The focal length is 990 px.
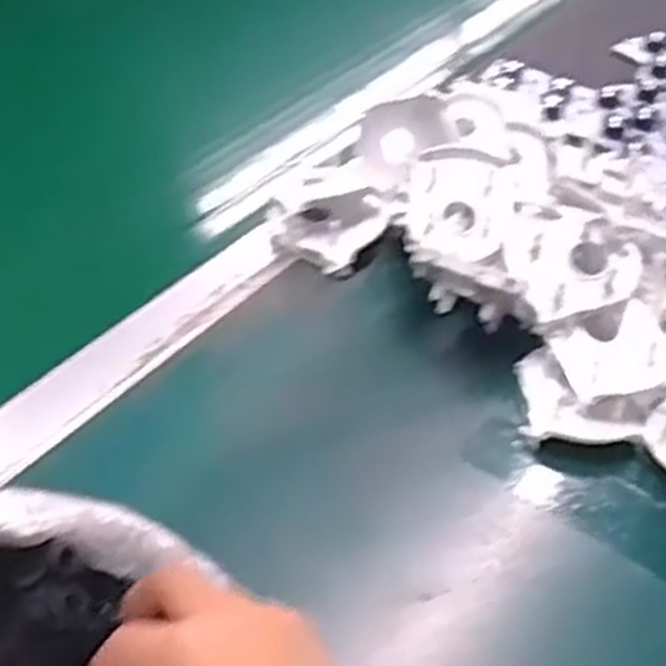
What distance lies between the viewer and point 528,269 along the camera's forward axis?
619 millimetres

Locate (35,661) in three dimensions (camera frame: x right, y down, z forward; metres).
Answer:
(-0.131, 0.144, 0.440)

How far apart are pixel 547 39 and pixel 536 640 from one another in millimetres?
591

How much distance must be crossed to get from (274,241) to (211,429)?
13.2 cm

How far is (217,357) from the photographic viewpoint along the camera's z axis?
637 millimetres

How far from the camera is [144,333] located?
0.615 metres

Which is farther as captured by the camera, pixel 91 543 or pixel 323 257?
pixel 323 257

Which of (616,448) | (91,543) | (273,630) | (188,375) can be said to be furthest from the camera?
(188,375)

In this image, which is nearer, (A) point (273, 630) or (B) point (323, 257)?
(A) point (273, 630)

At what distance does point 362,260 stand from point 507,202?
0.102m

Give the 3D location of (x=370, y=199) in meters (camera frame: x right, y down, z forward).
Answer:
(0.026, -0.092, 0.680)

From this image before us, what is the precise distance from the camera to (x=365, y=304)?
65.5cm

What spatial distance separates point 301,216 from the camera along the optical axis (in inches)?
26.35

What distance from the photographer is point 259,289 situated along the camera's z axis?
25.38 inches

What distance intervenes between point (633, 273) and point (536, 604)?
0.691 feet

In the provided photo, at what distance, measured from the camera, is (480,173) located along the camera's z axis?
24.97 inches

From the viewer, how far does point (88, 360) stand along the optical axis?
23.61 inches

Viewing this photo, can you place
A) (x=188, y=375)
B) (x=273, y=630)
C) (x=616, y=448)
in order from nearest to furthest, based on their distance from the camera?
1. (x=273, y=630)
2. (x=616, y=448)
3. (x=188, y=375)

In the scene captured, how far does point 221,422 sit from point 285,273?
0.346 ft

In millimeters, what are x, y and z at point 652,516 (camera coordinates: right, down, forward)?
(173, 99, 540)

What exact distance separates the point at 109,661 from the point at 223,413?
253 millimetres

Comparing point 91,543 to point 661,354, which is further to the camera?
point 661,354

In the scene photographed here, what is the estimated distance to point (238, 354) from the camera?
64.1 cm
